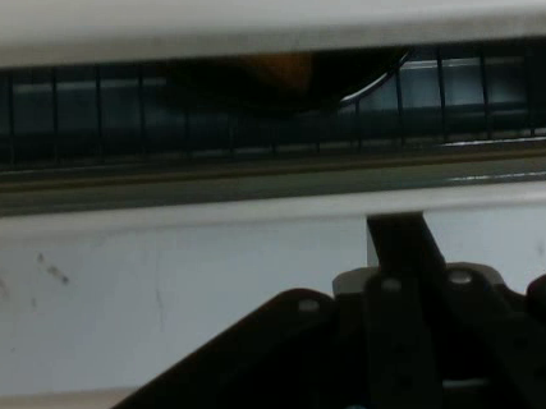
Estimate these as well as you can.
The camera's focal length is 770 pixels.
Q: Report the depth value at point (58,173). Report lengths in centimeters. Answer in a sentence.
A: The depth is 46.1 cm.
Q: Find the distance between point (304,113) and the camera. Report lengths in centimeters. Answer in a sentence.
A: It's 37.2 cm away.
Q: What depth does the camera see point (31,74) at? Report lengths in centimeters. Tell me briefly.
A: 47.0 cm or so.
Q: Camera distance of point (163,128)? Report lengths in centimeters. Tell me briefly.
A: 46.8 cm from the camera.
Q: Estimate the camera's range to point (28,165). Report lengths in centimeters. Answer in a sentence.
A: Point (28,165) sits about 46.3 cm away.
